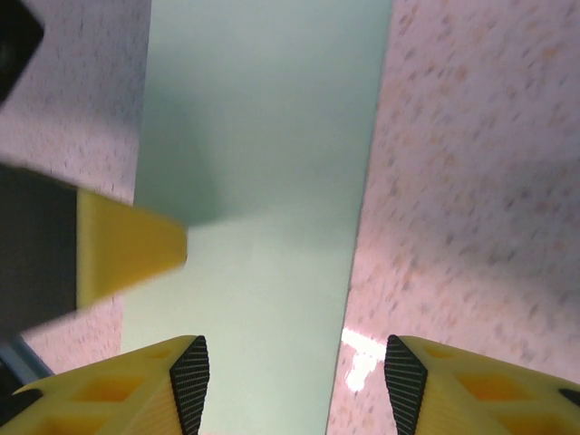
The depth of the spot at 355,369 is 5.9 in.
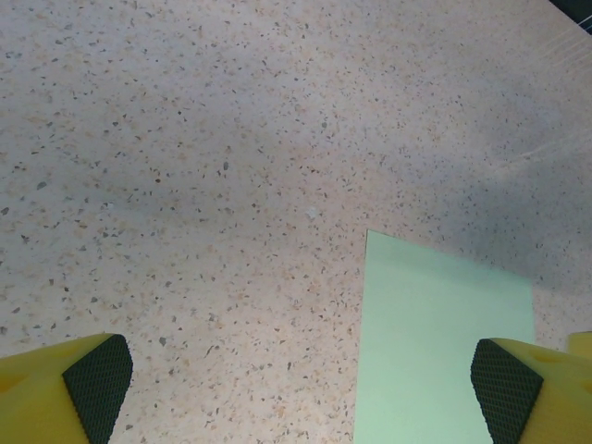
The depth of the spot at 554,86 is 17.7 in.
